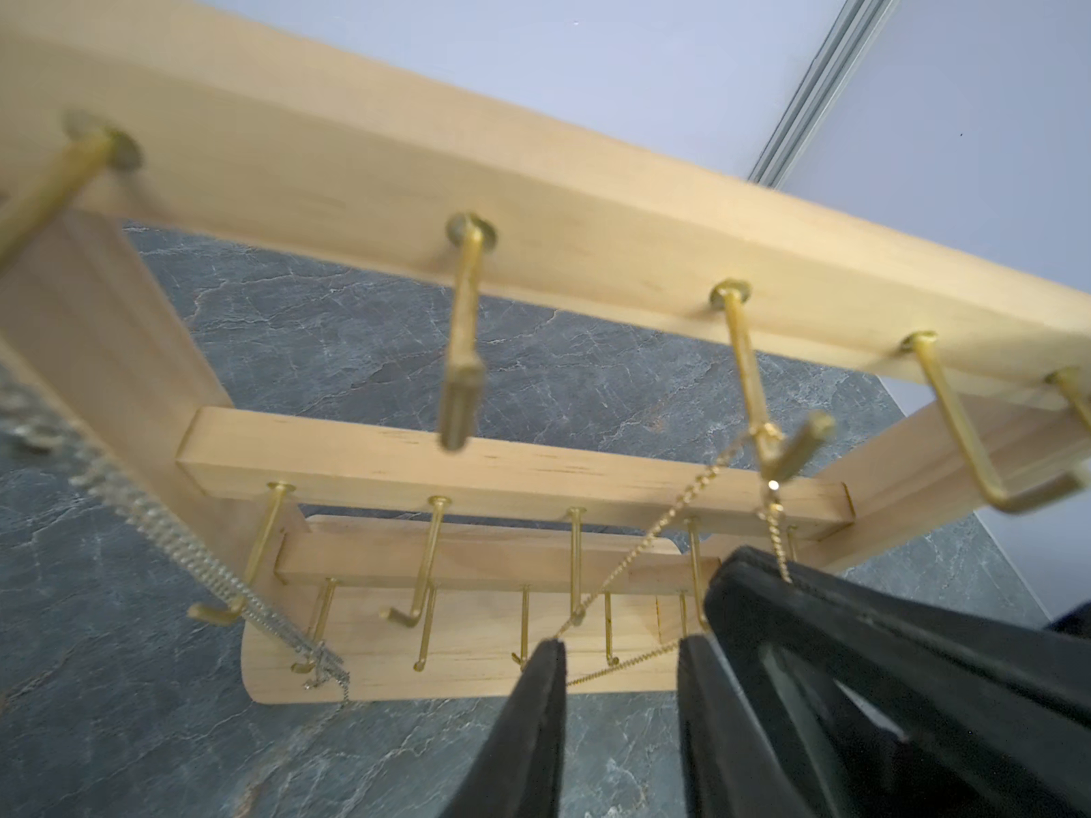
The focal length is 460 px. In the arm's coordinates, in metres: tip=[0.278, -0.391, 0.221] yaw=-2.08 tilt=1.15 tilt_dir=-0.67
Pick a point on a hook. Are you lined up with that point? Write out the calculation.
Hook: pixel (746, 369)
Spot straight below the gripper: (489, 733)
Offset right in the picture ≈ -0.001 m
Offset up in the picture ≈ 0.026 m
Picture right, in the arm's axes = (cos(yaw), sin(yaw)) = (cos(-2.08), sin(-2.08)) = (-0.487, -0.873)
Picture up, in the arm's axes = (-sin(yaw), cos(yaw)) = (0.873, -0.487)
Move = offset right · picture right + offset up · picture up = -0.001 · (-0.487, -0.873) + 0.026 · (0.873, -0.487) = (0.023, -0.012) m
New position = tip + move = (0.278, -0.391) + (0.023, -0.012) = (0.301, -0.403) m
Length of the move = √(0.023² + (-0.012)²) = 0.026 m
Lined up (within 0.02 m)? 0.026 ≥ 0.02, so no
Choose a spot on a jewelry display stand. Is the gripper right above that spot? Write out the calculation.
Jewelry display stand: pixel (591, 234)
Spot straight below the gripper: (489, 733)
Offset right in the picture ≈ -0.025 m (measured parallel to the ground, though from here the point appears right of the landing spot)
Offset up in the picture ≈ 0.041 m
Picture right, in the arm's axes = (cos(yaw), sin(yaw)) = (cos(-2.08), sin(-2.08)) = (-0.487, -0.873)
Picture up, in the arm's axes = (-sin(yaw), cos(yaw)) = (0.873, -0.487)
Move = offset right · picture right + offset up · picture up = -0.025 · (-0.487, -0.873) + 0.041 · (0.873, -0.487) = (0.048, 0.002) m
New position = tip + move = (0.278, -0.391) + (0.048, 0.002) = (0.326, -0.389) m
Length of the move = √(0.048² + 0.002²) = 0.048 m
Lined up (within 0.02 m)? 0.048 ≥ 0.02, so no
